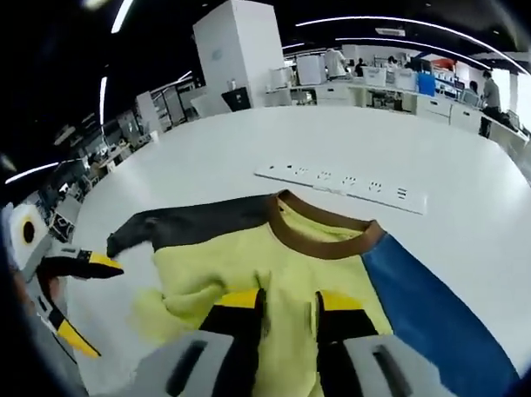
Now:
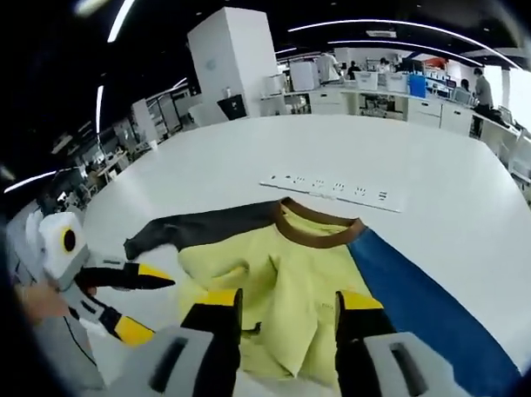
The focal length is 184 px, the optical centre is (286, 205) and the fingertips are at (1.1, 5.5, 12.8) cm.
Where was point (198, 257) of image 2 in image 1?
[173, 261]
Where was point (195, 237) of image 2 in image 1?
[175, 236]
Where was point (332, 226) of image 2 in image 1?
[343, 229]
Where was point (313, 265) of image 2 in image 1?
[315, 281]
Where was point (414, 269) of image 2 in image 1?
[442, 288]
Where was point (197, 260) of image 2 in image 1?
[172, 264]
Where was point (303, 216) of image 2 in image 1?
[305, 215]
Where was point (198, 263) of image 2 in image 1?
[173, 269]
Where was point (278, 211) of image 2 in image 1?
[273, 207]
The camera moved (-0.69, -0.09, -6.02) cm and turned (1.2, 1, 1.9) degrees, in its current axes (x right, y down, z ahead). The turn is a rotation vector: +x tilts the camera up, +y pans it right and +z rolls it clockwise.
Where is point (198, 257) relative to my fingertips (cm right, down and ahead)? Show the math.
Match in image 1: (173, 261)
Lens distortion: too large to triangulate
Depth ~ 24.4 cm
Right of the camera ~ -13.1 cm
Down from the camera ~ 7.7 cm
From the fingertips = (right, down, depth) - fingertips = (-13.1, 7.7, 24.4) - (1.1, 5.5, 12.8) = (-14.2, 2.2, 11.6) cm
Would the fingertips close on that exact spot? no
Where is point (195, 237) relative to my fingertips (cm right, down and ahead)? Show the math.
Match in image 1: (175, 236)
Lens distortion: too large to triangulate
Depth ~ 28.7 cm
Right of the camera ~ -15.7 cm
Down from the camera ~ 5.5 cm
From the fingertips = (right, down, depth) - fingertips = (-15.7, 5.5, 28.7) - (1.1, 5.5, 12.8) = (-16.8, 0.0, 15.9) cm
Would the fingertips close on that exact spot? no
